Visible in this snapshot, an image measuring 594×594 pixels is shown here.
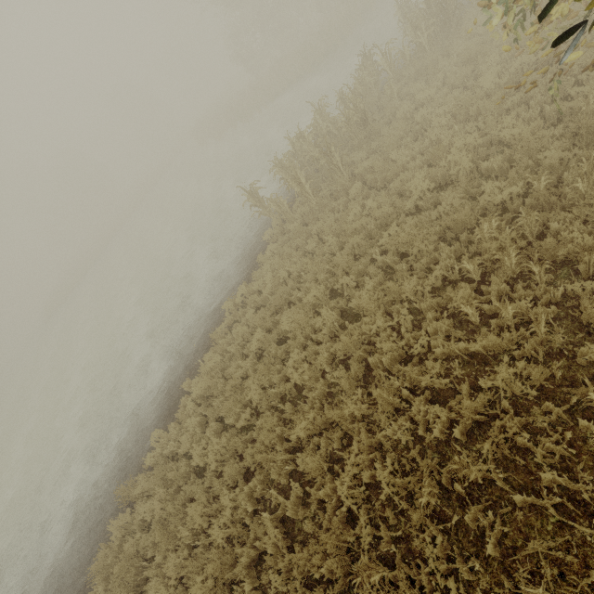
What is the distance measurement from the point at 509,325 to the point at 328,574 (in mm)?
4776

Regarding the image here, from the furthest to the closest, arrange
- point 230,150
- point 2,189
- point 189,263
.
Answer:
point 2,189 → point 230,150 → point 189,263

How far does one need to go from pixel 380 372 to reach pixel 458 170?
524cm

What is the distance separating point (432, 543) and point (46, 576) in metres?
12.2

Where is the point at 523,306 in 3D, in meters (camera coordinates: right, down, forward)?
(3.61, 0.15, 4.72)

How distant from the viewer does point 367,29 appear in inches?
798

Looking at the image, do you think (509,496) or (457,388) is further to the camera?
(457,388)

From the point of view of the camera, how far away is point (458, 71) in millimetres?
9242

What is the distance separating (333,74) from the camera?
19.4 m

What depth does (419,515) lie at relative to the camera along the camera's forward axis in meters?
4.12

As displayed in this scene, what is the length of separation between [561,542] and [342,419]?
313cm

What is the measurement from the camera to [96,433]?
12719 mm

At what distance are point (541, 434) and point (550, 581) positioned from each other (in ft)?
5.13

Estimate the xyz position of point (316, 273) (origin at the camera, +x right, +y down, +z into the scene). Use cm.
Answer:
(55, -68, 856)

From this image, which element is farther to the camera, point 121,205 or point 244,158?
point 121,205

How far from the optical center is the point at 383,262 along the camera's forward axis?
734cm

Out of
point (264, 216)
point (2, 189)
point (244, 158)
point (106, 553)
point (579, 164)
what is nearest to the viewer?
point (579, 164)

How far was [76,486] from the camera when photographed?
1123 centimetres

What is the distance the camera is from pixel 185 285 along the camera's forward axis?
51.3 ft

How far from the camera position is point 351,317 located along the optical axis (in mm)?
7207

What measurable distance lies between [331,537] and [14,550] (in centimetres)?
1506

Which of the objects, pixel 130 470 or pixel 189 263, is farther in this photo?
pixel 189 263

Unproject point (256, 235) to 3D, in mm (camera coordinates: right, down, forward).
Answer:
(-1802, -2755, 13258)
